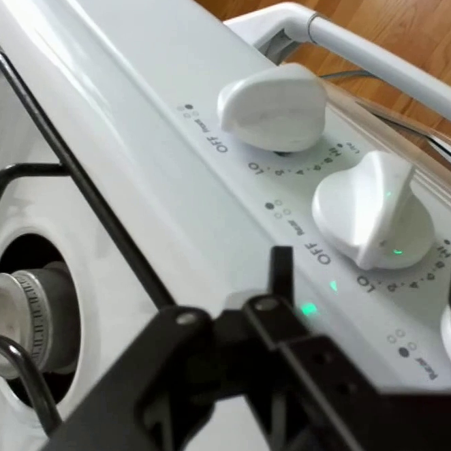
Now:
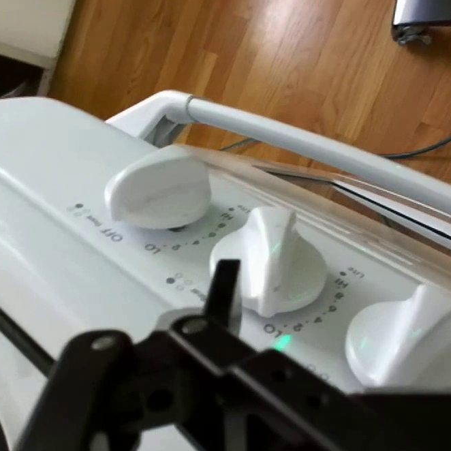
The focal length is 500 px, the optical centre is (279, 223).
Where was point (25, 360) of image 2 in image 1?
[110, 246]
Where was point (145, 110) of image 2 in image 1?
[264, 19]
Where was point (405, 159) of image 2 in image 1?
out of view
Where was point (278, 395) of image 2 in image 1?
on the gripper
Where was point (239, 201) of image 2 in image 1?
[349, 139]
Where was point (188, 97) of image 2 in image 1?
[312, 14]
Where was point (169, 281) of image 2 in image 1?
[268, 206]
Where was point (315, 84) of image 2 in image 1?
[430, 27]
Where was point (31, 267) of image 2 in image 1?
[136, 158]
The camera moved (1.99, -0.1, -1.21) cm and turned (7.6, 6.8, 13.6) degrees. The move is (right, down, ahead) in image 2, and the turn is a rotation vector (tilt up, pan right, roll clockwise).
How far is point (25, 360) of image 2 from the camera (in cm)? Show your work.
In image 1: (110, 246)
Lens distortion: small
With the camera's turn undone = (110, 246) rotated by (-7.6, -6.8, -13.6) degrees = (56, 365)
Shift in x = 56 - 25 = 31 px
Pixels from centre = 56 - 279 = -223 px
Depth = (focal length · move right - pixels from centre · move ahead) / shift = (500 · 1.99 - (-223) · (-1.21)) / 31 = (995 - 269.83) / 31 = 725.17 / 31 = 23.4 cm
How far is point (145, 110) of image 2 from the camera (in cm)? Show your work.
In image 1: (264, 19)
Lens distortion: small
With the camera's turn undone = (264, 19) rotated by (-7.6, -6.8, -13.6) degrees = (168, 106)
Shift in x = 168 - 145 = 23 px
Pixels from centre = 168 - 279 = -111 px
Depth = (focal length · move right - pixels from centre · move ahead) / shift = (500 · 1.99 - (-111) · (-1.21)) / 23 = (995 - 134.31) / 23 = 860.69 / 23 = 37.4 cm
